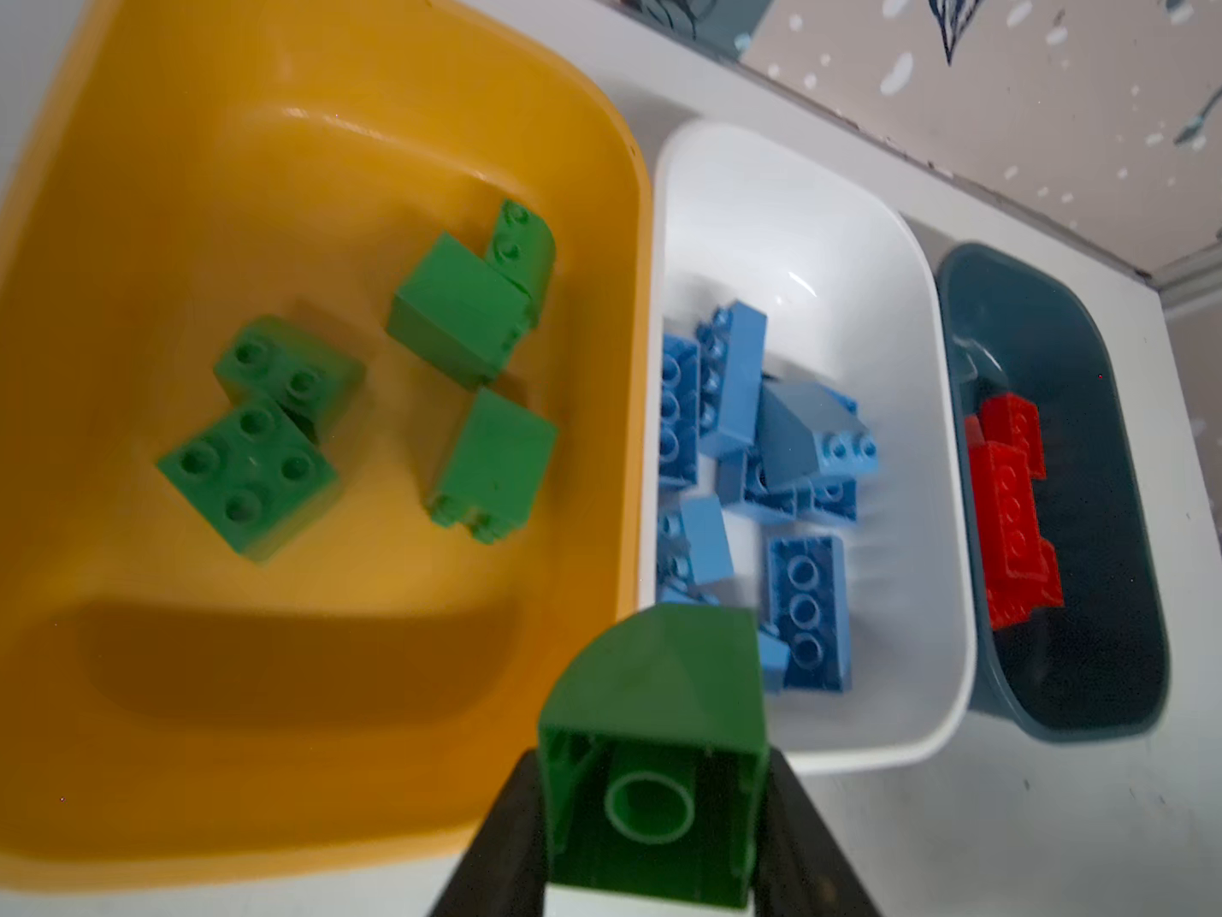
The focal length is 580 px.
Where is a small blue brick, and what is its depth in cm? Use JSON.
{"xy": [733, 337], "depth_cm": 26.5}
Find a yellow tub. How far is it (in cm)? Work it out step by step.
Location: (117, 707)
Edges: (117, 885), (478, 16)
Size in pixels = √((478 − 117)² + (885 − 16)²) = 941 px
Real size ≈ 24.4 cm
Depth = focal length × real size / size in pixels = 580 × 24.4 / 941 = 15.0 cm
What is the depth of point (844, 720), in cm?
23.3
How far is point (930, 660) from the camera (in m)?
0.254
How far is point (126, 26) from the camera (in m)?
0.156
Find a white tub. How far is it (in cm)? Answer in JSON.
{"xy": [773, 237], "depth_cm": 31.1}
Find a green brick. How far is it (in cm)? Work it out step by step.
Location: (493, 469)
Edges: (451, 451), (536, 491)
Size in pixels = √((536 − 451)² + (491 − 451)²) = 94 px
Real size ≈ 3.2 cm
Depth = focal length × real size / size in pixels = 580 × 3.2 / 94 = 19.7 cm
